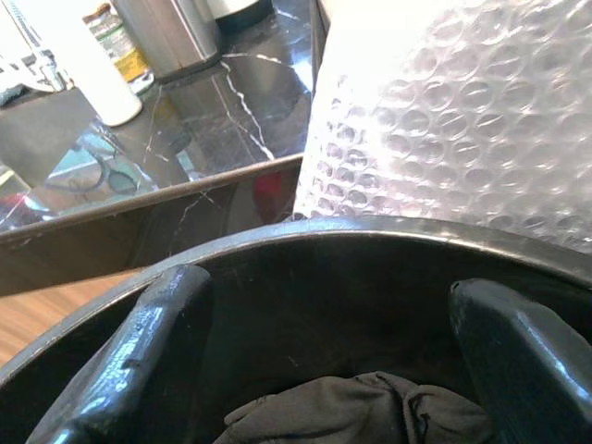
Find a dark cloth and give the pixel. It may not be in the frame, in which case answer missing. Answer: (370, 407)
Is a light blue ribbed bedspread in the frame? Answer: no
